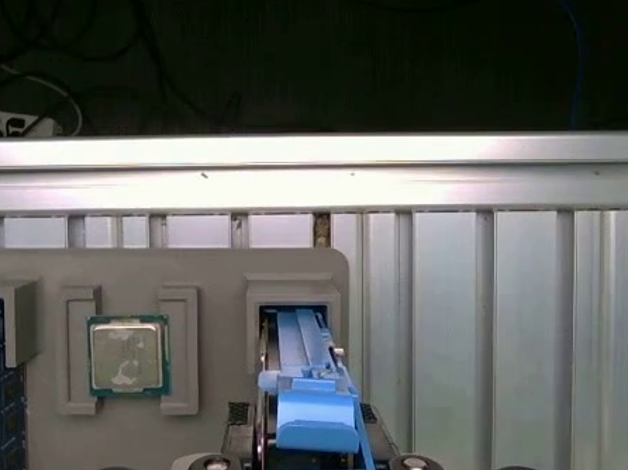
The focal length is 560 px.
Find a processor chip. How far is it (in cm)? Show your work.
Position in the image: (130, 356)
Edge pixels: (87, 357), (167, 354)
Size in pixels = √((167 − 87)² + (357 − 354)²) = 80 px
True size ≈ 3.6 cm
Distance = focal length × true size / size in pixels = 560 × 3.6 / 80 = 25.2 cm
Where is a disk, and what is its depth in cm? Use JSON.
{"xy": [302, 352], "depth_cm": 17.4}
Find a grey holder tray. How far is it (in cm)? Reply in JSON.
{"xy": [206, 275], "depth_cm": 26.3}
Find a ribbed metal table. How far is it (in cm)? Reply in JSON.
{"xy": [528, 332], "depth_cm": 27.4}
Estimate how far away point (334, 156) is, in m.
0.270
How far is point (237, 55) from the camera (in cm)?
109.0
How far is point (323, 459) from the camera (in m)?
0.122
